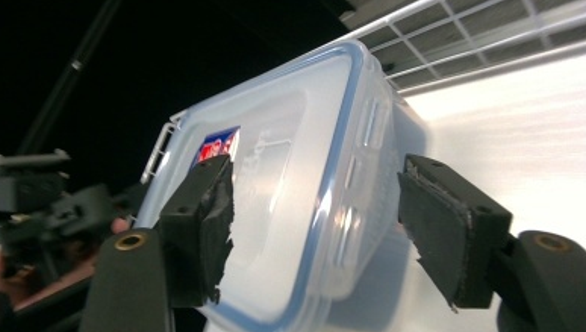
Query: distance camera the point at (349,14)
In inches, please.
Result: Approximately 67 in.
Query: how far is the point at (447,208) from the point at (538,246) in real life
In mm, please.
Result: Approximately 20 mm.
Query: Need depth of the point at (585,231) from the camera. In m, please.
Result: Approximately 0.26 m.
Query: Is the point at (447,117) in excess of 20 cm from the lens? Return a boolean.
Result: True
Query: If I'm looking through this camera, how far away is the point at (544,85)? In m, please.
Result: Approximately 0.32 m.
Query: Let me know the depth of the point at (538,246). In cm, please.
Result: Approximately 7 cm.
